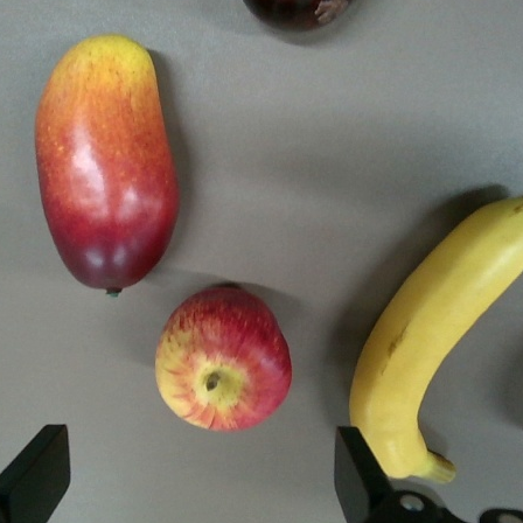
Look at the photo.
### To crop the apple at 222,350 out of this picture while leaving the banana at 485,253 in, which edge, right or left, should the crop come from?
left

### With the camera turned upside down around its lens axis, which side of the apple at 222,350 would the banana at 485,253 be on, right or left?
left

